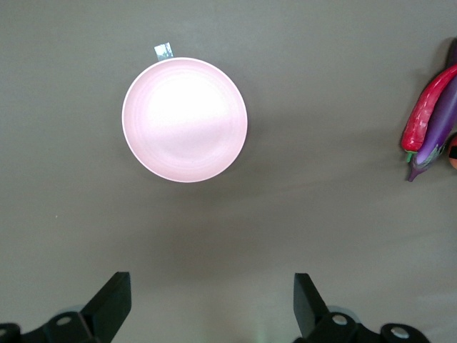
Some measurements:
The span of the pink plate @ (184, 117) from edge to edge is 197mm.
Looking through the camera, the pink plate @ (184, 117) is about 459mm away.
